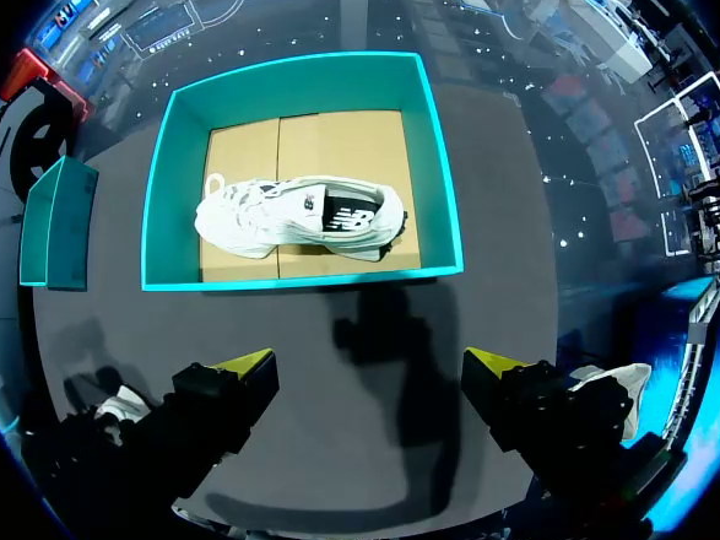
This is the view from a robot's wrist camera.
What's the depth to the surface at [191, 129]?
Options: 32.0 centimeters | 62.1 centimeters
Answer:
32.0 centimeters
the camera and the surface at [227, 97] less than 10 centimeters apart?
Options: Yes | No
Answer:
No
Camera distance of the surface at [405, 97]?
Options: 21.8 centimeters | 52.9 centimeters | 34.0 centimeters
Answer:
34.0 centimeters
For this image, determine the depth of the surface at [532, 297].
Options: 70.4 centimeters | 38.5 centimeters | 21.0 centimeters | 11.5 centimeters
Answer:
38.5 centimeters
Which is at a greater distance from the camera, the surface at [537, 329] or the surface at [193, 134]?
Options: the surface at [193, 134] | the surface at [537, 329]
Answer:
the surface at [537, 329]
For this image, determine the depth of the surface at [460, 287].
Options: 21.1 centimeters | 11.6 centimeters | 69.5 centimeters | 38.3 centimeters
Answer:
38.3 centimeters
